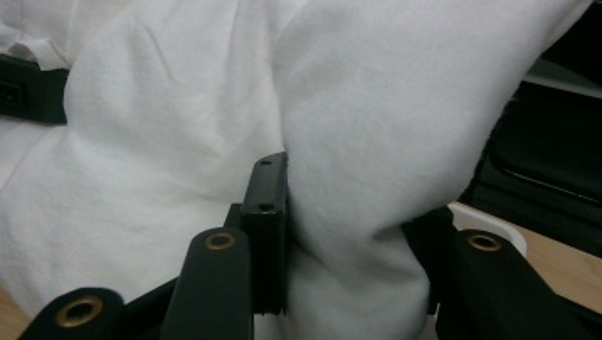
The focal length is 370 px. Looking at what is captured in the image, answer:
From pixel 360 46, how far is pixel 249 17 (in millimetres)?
47

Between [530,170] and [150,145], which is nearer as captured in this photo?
[150,145]

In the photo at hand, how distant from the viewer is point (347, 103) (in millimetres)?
82

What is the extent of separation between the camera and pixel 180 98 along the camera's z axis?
119 mm

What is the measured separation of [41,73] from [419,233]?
0.153m

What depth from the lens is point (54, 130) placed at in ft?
0.497

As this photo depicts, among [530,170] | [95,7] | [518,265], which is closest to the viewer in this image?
[518,265]

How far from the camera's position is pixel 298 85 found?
0.096 metres

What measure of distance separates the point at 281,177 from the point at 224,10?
7.0cm

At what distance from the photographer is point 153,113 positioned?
122mm

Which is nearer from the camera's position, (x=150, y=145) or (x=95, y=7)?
(x=150, y=145)

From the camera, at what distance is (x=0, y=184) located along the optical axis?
145mm

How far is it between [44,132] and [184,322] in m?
0.143

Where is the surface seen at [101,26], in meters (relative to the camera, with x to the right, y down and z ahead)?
(-0.084, -0.061, 0.151)

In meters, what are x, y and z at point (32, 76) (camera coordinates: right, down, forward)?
(-0.107, -0.037, 0.142)

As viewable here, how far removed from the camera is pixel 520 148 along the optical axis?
2.776 feet

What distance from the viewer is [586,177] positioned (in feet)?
2.531

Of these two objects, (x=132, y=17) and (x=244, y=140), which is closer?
(x=244, y=140)

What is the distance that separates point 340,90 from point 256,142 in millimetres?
34

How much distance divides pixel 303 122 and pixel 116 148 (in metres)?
0.074

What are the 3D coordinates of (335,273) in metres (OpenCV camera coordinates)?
(0.007, 0.023, 0.080)

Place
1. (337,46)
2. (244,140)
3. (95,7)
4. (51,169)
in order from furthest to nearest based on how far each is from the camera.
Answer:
1. (95,7)
2. (51,169)
3. (244,140)
4. (337,46)

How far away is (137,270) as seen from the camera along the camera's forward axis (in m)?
0.102
